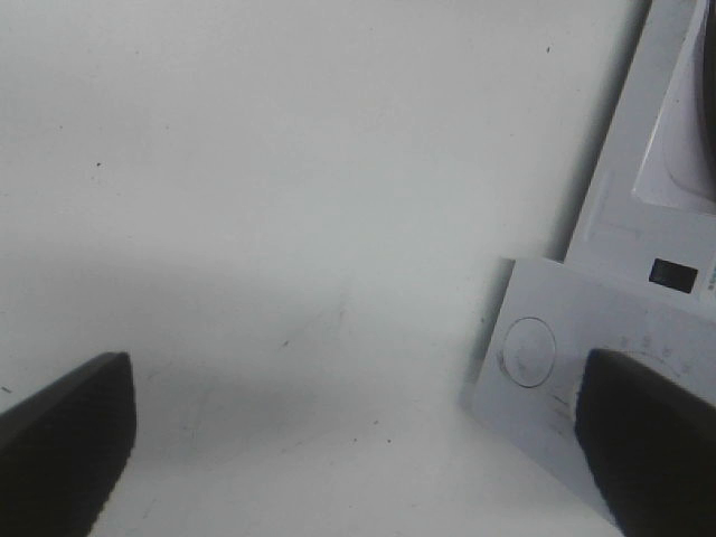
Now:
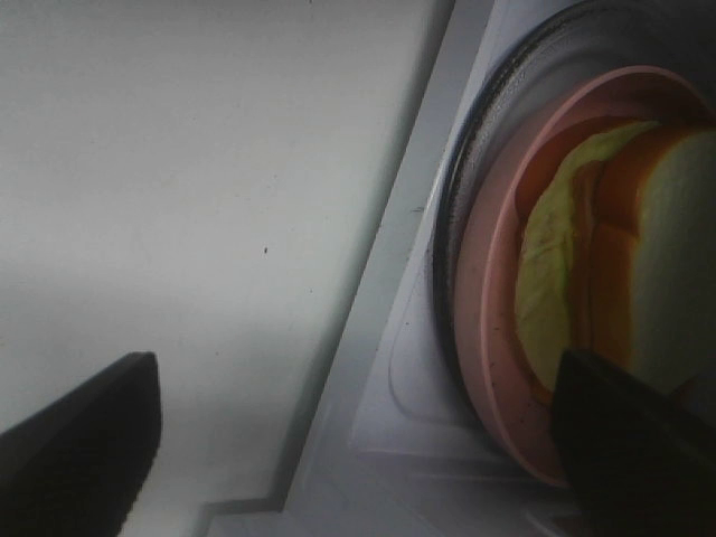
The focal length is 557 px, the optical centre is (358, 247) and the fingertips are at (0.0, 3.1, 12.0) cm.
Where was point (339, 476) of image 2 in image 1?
[627, 219]
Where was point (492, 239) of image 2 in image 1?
out of view
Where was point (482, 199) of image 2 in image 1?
out of view
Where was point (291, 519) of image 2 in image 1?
[579, 263]
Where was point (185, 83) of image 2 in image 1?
out of view
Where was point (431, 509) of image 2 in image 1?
out of view
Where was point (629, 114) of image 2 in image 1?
out of view
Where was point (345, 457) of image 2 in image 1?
[629, 202]
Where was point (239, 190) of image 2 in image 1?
out of view
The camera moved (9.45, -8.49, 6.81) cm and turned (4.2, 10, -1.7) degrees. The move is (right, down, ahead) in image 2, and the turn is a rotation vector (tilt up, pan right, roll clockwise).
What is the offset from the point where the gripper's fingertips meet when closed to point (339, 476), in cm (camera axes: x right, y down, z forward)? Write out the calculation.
Match in image 1: (627, 219)
Lens distortion: small
With the camera's turn undone = (627, 219) rotated by (-4.2, -10, 1.7) degrees = (515, 267)
Parallax in y = 267 - 476 = -209 px
Pixels from centre = 267 - 247 = 20 px
Depth = (focal length · move down - pixels from centre · move ahead) / parallax = (557 · (-8.49) - 20 · 6.81) / (-209) = (-4728.93 - 136.2) / (-209) = -4865.13 / (-209) = 23.3 cm
Right of the camera = (x - centre x) · depth / focal length = (339 - 358) · 23.3 / 557 = -0.8 cm
Down from the camera = (y - centre y) · depth / focal length = (476 - 247) · 23.3 / 557 = 9.6 cm
From the fingertips = (right, down, depth) - fingertips = (-0.8, 9.6, 23.3) - (0.0, 3.1, 12.0) = (-0.8, 6.5, 11.3) cm
If I closed now, would that point be between the fingertips? no
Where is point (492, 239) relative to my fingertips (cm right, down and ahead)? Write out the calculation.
Match in image 1: out of view, so can't triangulate
Estimated depth ≈ 22.6 cm
Right of the camera = (x - centre x) · depth / focal length = (492 - 358) · 22.6 / 557 = 5.4 cm
Down from the camera = (y - centre y) · depth / focal length = (239 - 247) · 22.6 / 557 = -0.3 cm
From the fingertips = (right, down, depth) - fingertips = (5.4, -0.3, 22.6) - (0.0, 3.1, 12.0) = (5.4, -3.4, 10.6) cm
If I closed now, would that point be between the fingertips? no
